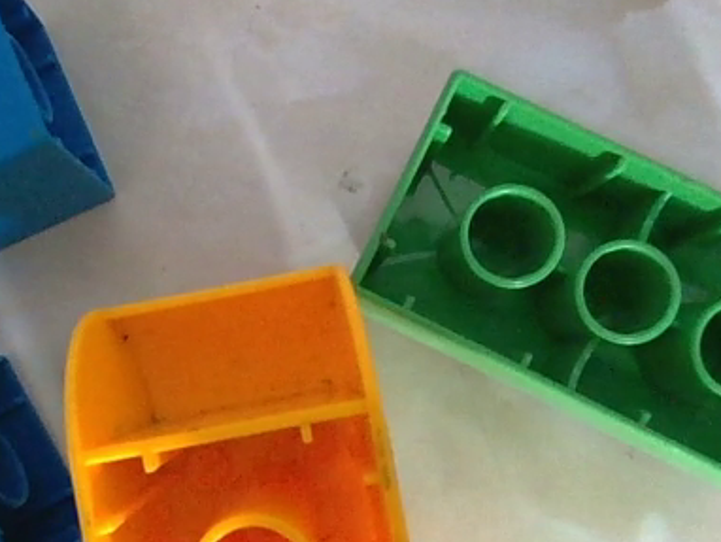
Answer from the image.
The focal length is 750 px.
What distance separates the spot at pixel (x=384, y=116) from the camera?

The image puts the spot at pixel (x=384, y=116) at a depth of 4.7 inches.

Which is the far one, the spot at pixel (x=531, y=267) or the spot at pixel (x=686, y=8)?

Ranking the spot at pixel (x=531, y=267) and the spot at pixel (x=686, y=8) by depth, the farther comes out as the spot at pixel (x=686, y=8).

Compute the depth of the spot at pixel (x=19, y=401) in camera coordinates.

Relative to the camera, the spot at pixel (x=19, y=401) sits at a depth of 4.2 inches.

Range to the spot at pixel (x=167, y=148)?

The range from the camera to the spot at pixel (x=167, y=148) is 4.6 inches.

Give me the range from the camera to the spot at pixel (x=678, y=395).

From where the picture was taken, the spot at pixel (x=678, y=395) is about 4.1 inches away.

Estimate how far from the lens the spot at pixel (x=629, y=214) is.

From the lens, the spot at pixel (x=629, y=214) is about 4.2 inches away.

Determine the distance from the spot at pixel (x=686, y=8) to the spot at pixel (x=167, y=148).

Taking depth into account, the spot at pixel (x=686, y=8) and the spot at pixel (x=167, y=148) are 3.3 inches apart.

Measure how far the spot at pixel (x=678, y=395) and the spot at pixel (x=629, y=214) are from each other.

As the crow flies, the spot at pixel (x=678, y=395) to the spot at pixel (x=629, y=214) is 1.0 inches.

